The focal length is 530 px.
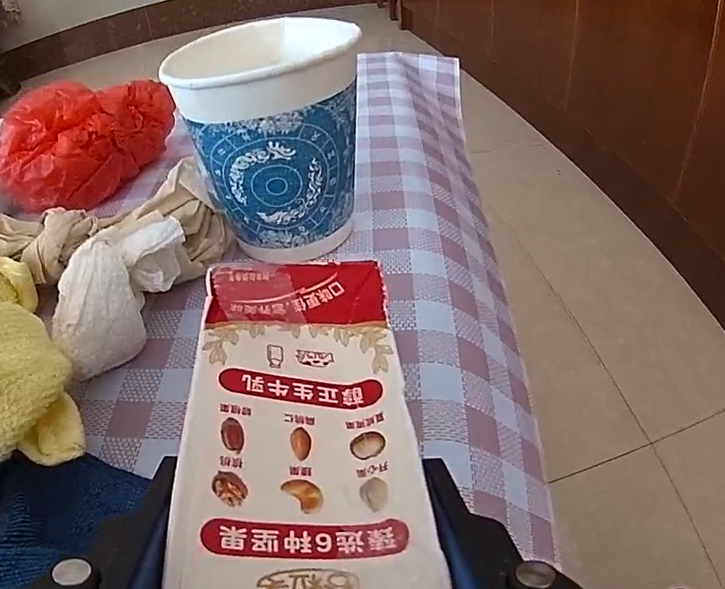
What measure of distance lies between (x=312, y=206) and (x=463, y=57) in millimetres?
1600

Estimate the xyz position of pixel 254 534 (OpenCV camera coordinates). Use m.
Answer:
(-0.019, 0.043, 0.088)

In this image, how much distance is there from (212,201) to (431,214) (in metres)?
0.10

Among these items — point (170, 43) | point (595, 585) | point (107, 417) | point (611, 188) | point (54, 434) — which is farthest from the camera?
point (170, 43)

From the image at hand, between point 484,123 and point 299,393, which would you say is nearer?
point 299,393

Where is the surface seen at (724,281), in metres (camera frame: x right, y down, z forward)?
(0.617, -0.034, 0.751)

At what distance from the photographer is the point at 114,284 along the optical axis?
161 millimetres

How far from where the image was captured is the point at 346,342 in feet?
0.42

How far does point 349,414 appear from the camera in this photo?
0.371ft

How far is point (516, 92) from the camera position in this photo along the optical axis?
4.343ft

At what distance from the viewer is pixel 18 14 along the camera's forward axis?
1.91 meters

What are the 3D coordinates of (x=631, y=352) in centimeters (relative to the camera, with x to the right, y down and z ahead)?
(42.3, 8.2, 75.3)

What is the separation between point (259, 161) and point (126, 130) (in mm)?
129

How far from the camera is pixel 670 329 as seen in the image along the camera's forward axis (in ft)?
2.57

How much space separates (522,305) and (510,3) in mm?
851

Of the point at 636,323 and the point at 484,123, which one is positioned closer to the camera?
the point at 636,323

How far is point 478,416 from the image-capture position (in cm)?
16.3

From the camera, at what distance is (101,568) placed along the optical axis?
71 millimetres

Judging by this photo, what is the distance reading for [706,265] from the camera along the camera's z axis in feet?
2.59

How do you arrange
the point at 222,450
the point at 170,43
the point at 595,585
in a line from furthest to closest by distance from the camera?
the point at 170,43 > the point at 595,585 > the point at 222,450

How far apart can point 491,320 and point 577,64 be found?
40.99 inches

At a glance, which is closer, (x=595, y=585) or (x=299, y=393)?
(x=299, y=393)

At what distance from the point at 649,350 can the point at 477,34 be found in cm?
108.6
